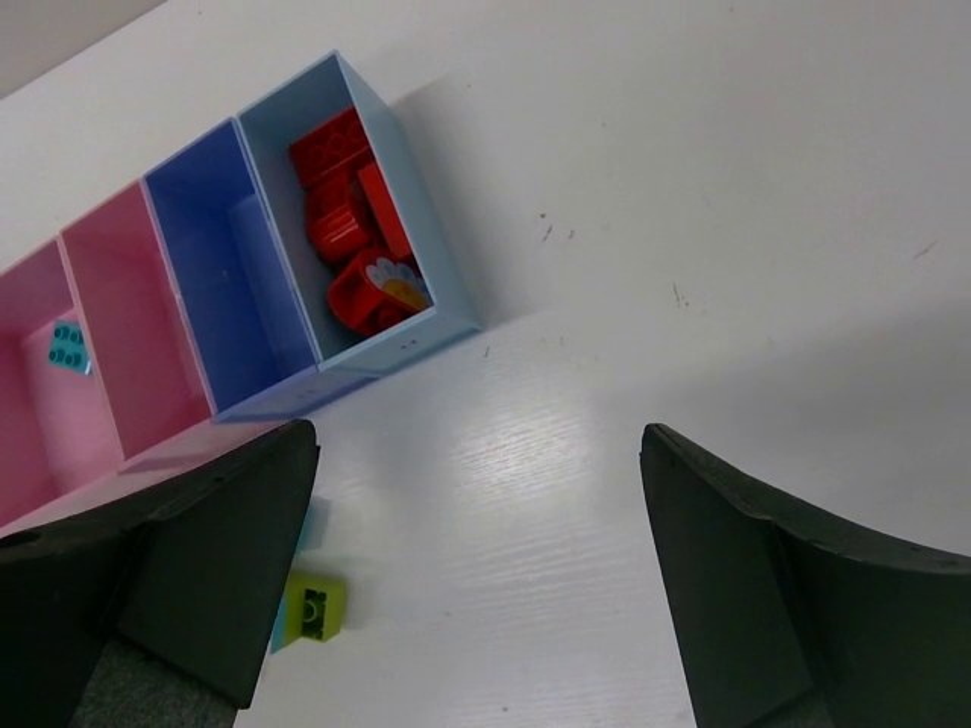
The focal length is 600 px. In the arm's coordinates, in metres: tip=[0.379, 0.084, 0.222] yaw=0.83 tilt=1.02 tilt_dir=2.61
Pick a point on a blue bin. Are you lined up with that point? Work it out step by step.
Blue bin: pixel (322, 91)
Where the gripper would land if lowered vertically: (607, 432)
Gap right in the picture: about -0.156 m
Gap up in the picture: about 0.203 m
Picture right, in the arm's axes = (cos(yaw), sin(yaw)) = (cos(0.83), sin(0.83)) = (0.675, 0.738)
Picture up, in the arm's axes = (-sin(yaw), cos(yaw)) = (-0.738, 0.675)
Move = gap right * picture right + gap up * picture up = -0.156 * (0.675, 0.738) + 0.203 * (-0.738, 0.675) = (-0.255, 0.022) m
Target = tip + move = (0.379, 0.084) + (-0.255, 0.022) = (0.124, 0.106) m
Length of the move = sqrt((-0.255)^2 + 0.022^2) = 0.256 m
Lined up (within 0.02 m)? 0.256 >= 0.02, so no
